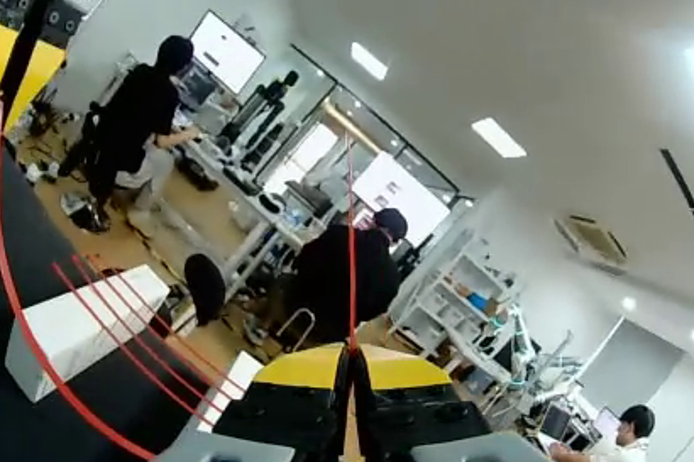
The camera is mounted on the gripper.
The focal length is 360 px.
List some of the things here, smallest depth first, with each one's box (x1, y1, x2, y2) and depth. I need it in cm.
1. white rectangular block: [5, 264, 169, 403], 26.8 cm
2. black office chair: [183, 254, 227, 327], 111.5 cm
3. computer monitor: [540, 403, 570, 442], 172.7 cm
4. computer monitor: [191, 10, 264, 95], 229.6 cm
5. computer monitor: [594, 406, 621, 438], 330.2 cm
6. ceiling light panel: [472, 117, 526, 159], 365.9 cm
7. ceiling air conditioner: [555, 215, 626, 271], 366.1 cm
8. ceiling light panel: [350, 42, 389, 81], 463.3 cm

